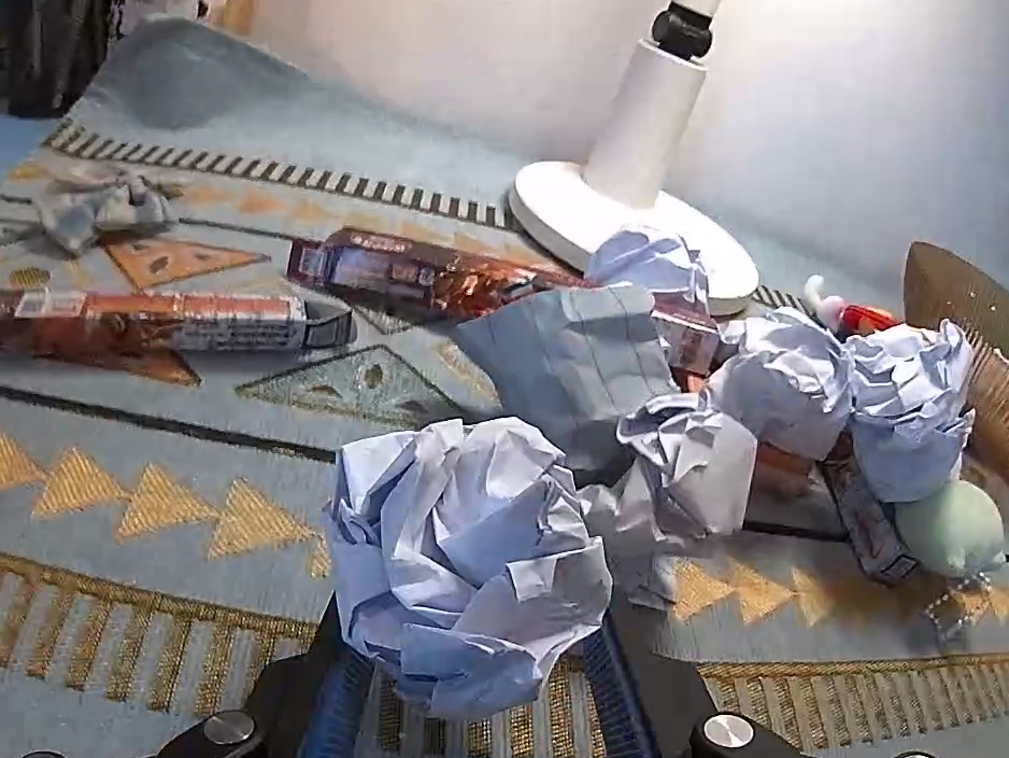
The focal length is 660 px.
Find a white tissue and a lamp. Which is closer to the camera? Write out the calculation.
White tissue: at (467, 562), depth ≈ 9.9 cm
Lamp: at (568, 208), depth ≈ 35.4 cm
Depths: 9.9 < 35.4
Closer to the camera: white tissue
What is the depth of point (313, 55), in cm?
39.5
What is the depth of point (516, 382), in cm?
19.7
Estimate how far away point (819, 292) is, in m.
0.333
